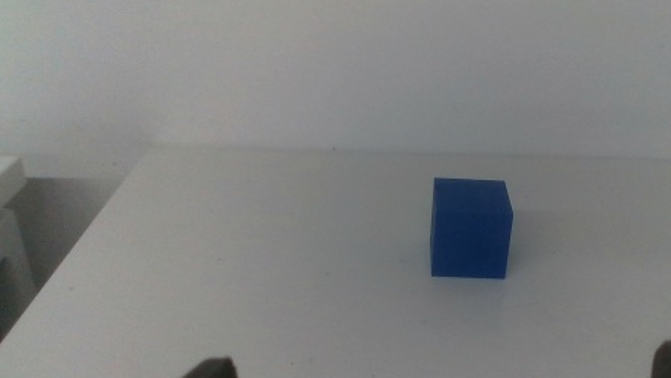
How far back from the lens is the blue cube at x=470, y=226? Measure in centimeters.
The camera is 43.9 centimeters from the blue cube at x=470, y=226.
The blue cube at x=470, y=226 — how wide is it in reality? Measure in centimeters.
My estimate is 5.2 centimeters.
